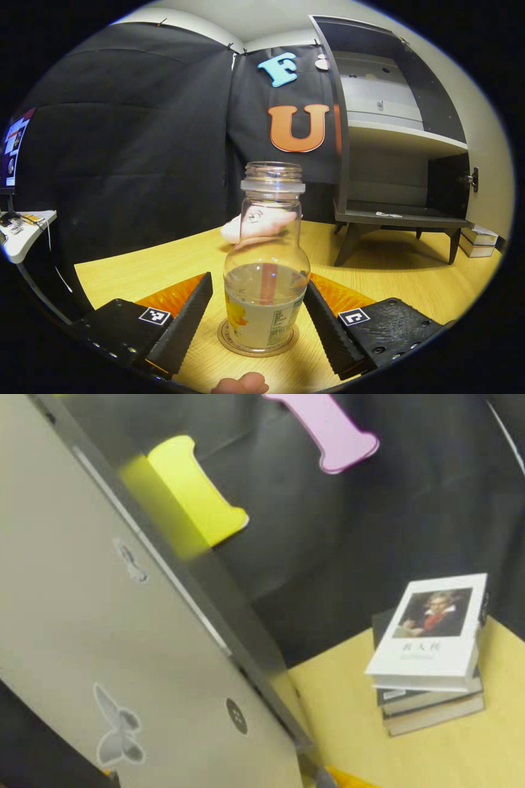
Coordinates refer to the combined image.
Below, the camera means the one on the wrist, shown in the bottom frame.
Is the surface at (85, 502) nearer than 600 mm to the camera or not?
yes
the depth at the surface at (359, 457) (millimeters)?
724 mm
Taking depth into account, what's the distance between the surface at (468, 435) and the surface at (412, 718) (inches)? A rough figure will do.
26 in
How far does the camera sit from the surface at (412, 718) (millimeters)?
416 mm
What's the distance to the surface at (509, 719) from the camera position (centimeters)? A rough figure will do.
35 cm
